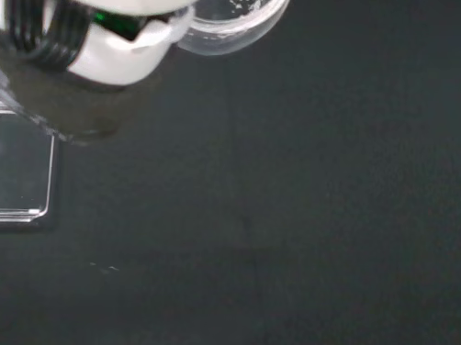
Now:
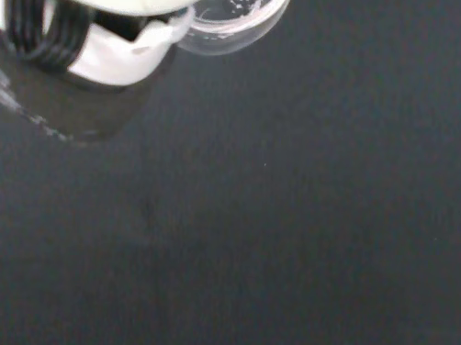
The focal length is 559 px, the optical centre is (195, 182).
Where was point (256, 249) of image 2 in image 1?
[326, 256]
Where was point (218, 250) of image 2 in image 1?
[299, 256]
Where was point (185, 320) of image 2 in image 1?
[277, 302]
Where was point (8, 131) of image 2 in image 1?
[152, 169]
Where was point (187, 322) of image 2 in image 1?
[279, 303]
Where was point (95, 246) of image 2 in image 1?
[214, 248]
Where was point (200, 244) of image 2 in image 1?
[286, 251]
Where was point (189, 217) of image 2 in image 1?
[278, 232]
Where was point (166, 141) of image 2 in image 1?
[259, 179]
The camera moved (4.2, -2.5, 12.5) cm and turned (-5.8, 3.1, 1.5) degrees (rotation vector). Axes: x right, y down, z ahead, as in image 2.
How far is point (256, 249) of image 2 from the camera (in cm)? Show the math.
Match in image 1: (326, 256)
Lens distortion: small
Without the rotation = (326, 256) rotated by (5.8, -3.1, -1.5) degrees = (295, 195)
Parallax in y = 195 - 249 = -54 px
Pixels from centre = 195 - 182 = 13 px
Depth = (focal length · move down - pixels from centre · move ahead) / parallax = (559 · (-2.5) - 13 · 12.5) / (-54) = (-1397.5 - 162.5) / (-54) = -1560 / (-54) = 28.9 cm
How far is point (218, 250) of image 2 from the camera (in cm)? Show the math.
Match in image 1: (299, 256)
Lens distortion: small
Without the rotation = (299, 256) rotated by (5.8, -3.1, -1.5) degrees = (268, 196)
Parallax in y = 196 - 250 = -54 px
Pixels from centre = 196 - 182 = 14 px
Depth = (focal length · move down - pixels from centre · move ahead) / parallax = (559 · (-2.5) - 14 · 12.5) / (-54) = (-1397.5 - 175) / (-54) = -1572.5 / (-54) = 29.1 cm
